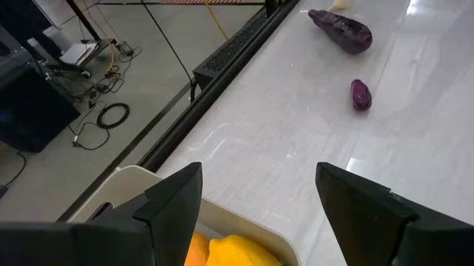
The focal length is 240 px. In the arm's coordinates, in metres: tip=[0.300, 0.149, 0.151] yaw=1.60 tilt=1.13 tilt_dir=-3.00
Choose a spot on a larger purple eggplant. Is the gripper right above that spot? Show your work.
Larger purple eggplant: at (348, 32)
Going straight down, the gripper lands at: (280, 239)
Offset right in the image ≈ 0.141 m
Offset up in the image ≈ 0.317 m
Image right, in the arm's axes = (cos(yaw), sin(yaw)) = (cos(1.60), sin(1.60)) = (-0.029, 1.000)
Image up, in the arm's axes = (-sin(yaw), cos(yaw)) = (-1.000, -0.029)
Move = offset right · image right + offset up · image up = 0.141 · (-0.029, 1.000) + 0.317 · (-1.000, -0.029) = (-0.321, 0.132) m
Target = tip + move = (0.300, 0.149) + (-0.321, 0.132) = (-0.021, 0.281) m
Distance to move = √((-0.321)² + 0.132²) = 0.347 m
Lined up (within 0.02 m)? 0.347 ≥ 0.02, so no
